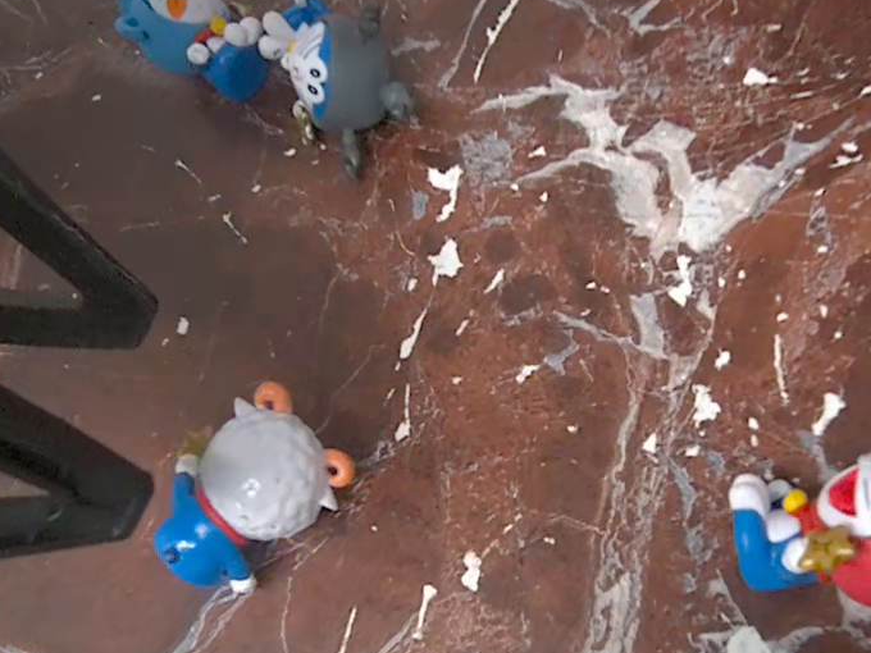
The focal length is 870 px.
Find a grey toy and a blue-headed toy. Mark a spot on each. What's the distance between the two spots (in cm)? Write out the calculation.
Grey toy: at (332, 55), depth ~ 23.5 cm
Blue-headed toy: at (178, 23), depth ~ 26.2 cm
Gap across the image ~ 5.7 cm
Depth gap = 26.2 - 23.5 = 2.7 cm
Total distance = sqrt(gap across the image**2 + depth gap**2) = sqrt(5.7**2 + 2.7**2) = 6.3 cm
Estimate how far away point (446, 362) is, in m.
0.230
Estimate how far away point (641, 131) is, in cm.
23.6
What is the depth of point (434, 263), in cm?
24.0
